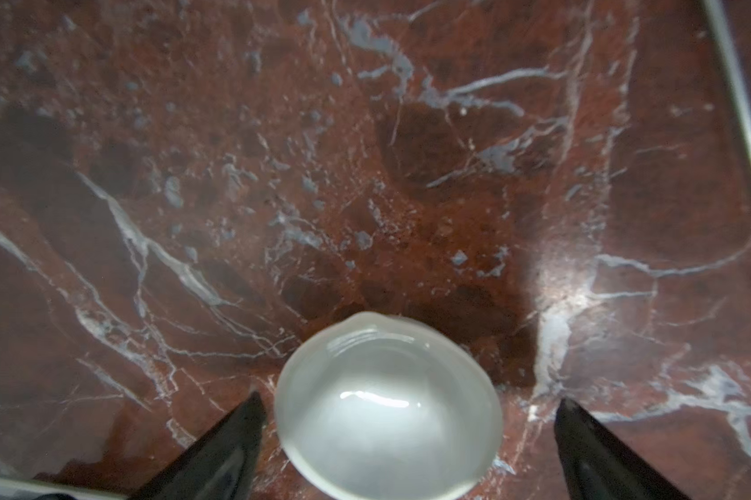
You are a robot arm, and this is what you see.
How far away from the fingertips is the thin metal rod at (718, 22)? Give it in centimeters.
12.6
